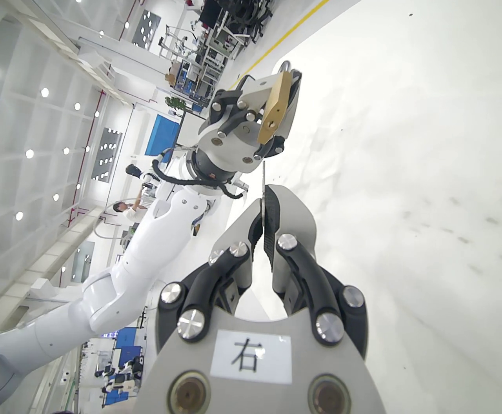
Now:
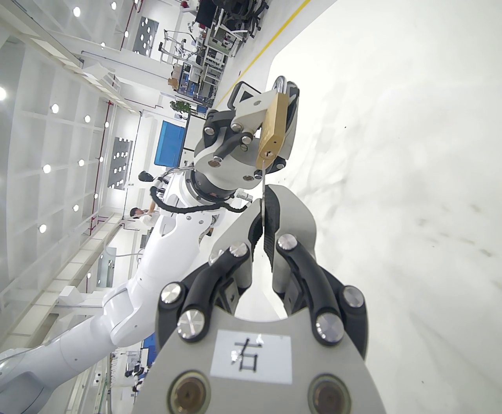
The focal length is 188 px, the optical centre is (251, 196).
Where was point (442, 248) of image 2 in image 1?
[425, 236]
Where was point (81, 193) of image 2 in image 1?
[63, 182]
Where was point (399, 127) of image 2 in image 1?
[389, 129]
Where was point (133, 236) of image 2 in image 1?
[113, 231]
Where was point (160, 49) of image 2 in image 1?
[160, 44]
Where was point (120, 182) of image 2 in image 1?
[105, 174]
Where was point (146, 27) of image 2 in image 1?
[148, 21]
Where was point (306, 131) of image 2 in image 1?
[303, 130]
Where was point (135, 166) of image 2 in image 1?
[122, 159]
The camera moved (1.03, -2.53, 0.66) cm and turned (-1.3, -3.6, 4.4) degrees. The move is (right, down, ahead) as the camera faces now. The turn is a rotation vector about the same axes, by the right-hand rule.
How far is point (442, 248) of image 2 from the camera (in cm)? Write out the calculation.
Match in image 1: (425, 236)
Lens distortion: too large to triangulate
Estimated depth ≈ 15.7 cm
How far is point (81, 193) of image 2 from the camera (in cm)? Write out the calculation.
Match in image 1: (63, 182)
Lens distortion: too large to triangulate
Estimated depth ≈ 546.1 cm
